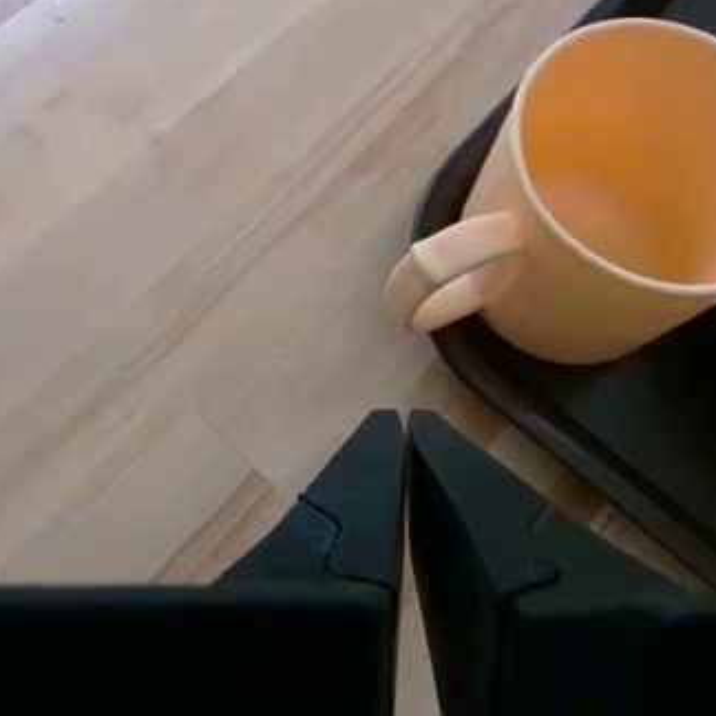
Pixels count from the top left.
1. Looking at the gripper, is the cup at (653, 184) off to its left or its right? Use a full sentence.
Relative to the gripper, the cup at (653, 184) is on the right.
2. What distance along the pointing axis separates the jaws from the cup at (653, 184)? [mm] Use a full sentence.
Counting only the direction the gripper points, the cup at (653, 184) is ahead of the jaw tips by 165 millimetres.
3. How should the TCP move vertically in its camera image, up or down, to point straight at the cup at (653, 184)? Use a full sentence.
For the jaws to point directly at the cup at (653, 184), the camera frame direction is up.
